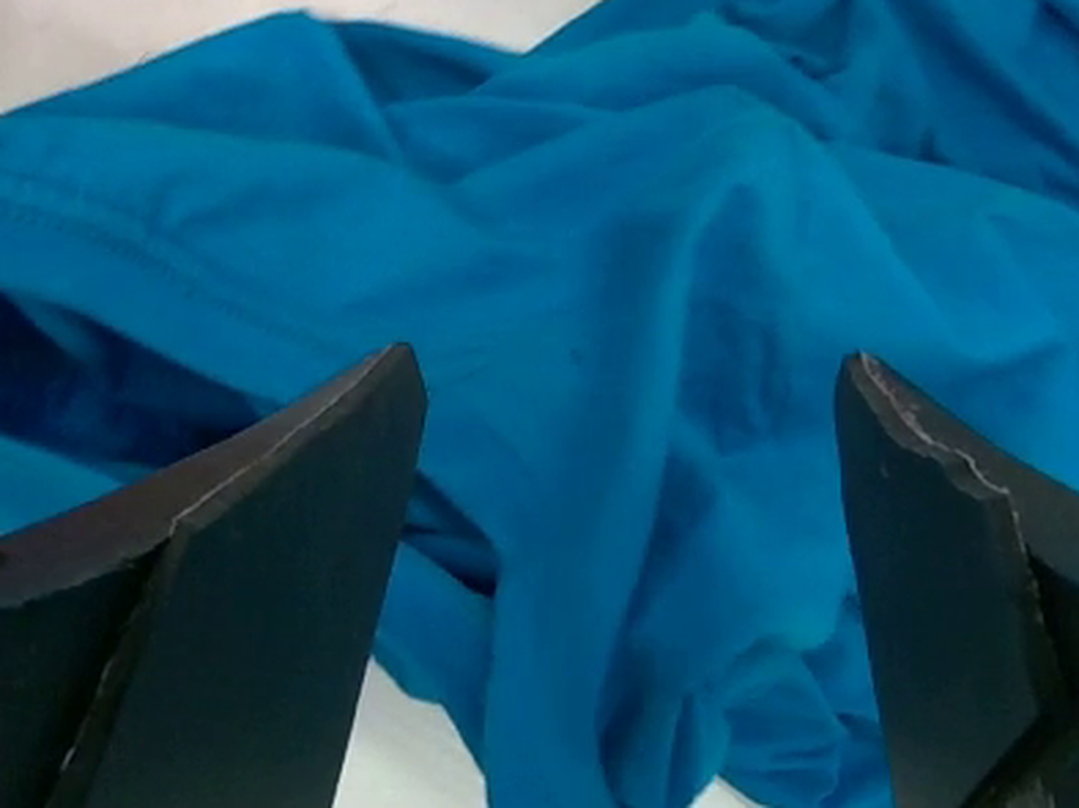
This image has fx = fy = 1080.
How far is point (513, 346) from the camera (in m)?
0.256
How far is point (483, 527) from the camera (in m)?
0.239
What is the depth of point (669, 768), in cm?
19.7
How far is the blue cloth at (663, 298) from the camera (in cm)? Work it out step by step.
Physical size ≈ 23.7 cm
Edges: (594, 13), (786, 806)
Apparent size = sqrt((786 - 594)^2 + (806 - 13)^2) = 816 px
Distance = focal length * physical size / apparent size = 1080 * 23.7 / 816 = 31.4 cm
